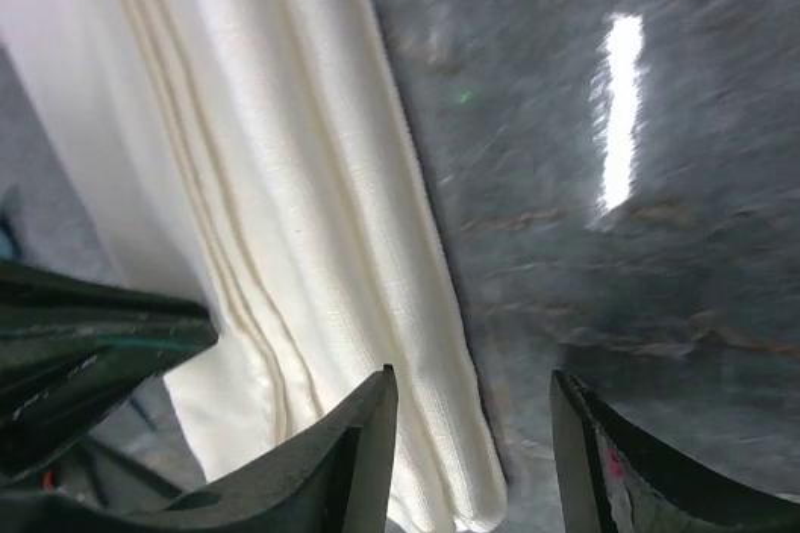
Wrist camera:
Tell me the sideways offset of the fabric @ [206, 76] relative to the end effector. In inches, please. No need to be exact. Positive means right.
-3
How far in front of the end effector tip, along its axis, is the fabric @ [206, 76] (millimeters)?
84
